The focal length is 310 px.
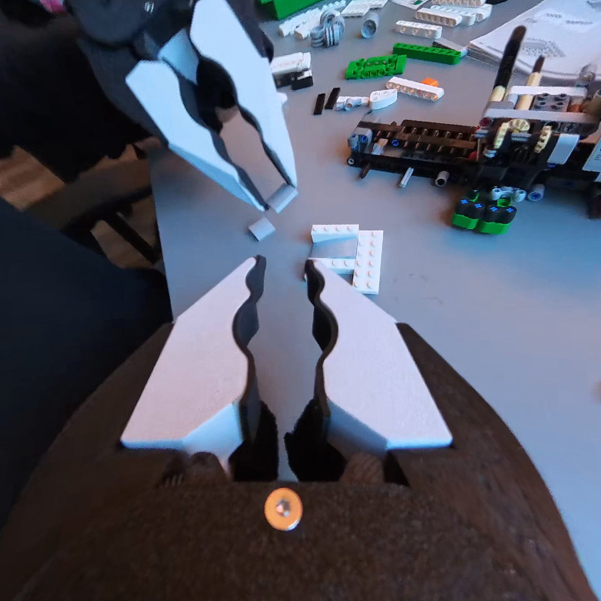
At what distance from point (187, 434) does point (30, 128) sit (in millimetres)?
362

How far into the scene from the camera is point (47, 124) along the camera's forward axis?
10.76 inches

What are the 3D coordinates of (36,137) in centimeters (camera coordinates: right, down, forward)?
(-25.1, -15.6, 28.3)

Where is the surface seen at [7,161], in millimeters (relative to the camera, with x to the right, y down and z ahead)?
(-1669, -794, 1691)

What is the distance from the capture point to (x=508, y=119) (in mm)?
179

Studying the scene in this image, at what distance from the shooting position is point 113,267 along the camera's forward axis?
281 millimetres

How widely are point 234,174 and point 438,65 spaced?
26.2 centimetres

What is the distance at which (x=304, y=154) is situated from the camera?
11.02 inches

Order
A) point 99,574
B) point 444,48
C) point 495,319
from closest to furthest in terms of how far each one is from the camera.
point 99,574 < point 495,319 < point 444,48

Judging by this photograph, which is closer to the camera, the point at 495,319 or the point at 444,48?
the point at 495,319

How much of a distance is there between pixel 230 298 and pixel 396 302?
4.73 inches

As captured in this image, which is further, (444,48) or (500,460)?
(444,48)

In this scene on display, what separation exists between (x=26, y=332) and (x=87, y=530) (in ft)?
0.654

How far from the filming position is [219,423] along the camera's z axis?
0.220 feet

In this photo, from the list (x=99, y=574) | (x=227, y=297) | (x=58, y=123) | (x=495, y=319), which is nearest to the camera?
(x=99, y=574)

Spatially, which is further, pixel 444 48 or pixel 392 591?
pixel 444 48

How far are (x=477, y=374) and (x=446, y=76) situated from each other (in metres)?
0.277

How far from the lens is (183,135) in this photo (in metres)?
0.169

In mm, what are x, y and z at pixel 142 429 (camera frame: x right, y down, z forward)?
(-34, 27, 65)

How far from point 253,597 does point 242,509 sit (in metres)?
0.011

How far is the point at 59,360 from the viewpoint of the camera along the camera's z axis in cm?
19.8

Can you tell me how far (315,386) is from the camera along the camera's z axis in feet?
0.249

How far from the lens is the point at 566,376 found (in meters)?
0.155
